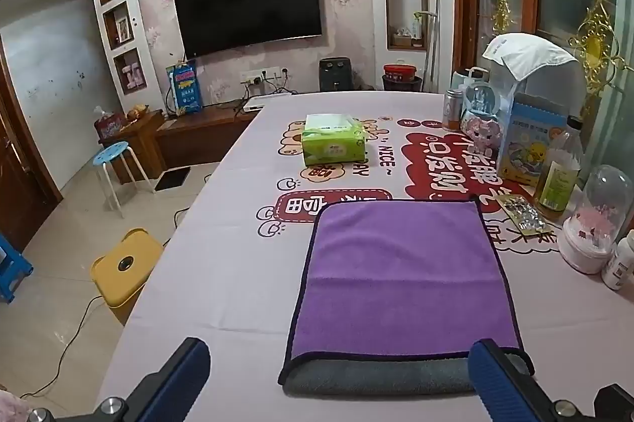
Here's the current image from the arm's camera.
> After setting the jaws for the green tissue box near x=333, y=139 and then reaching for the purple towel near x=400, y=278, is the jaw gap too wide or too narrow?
Too narrow.
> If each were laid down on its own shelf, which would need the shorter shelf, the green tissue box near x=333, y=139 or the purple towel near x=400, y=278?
The green tissue box.
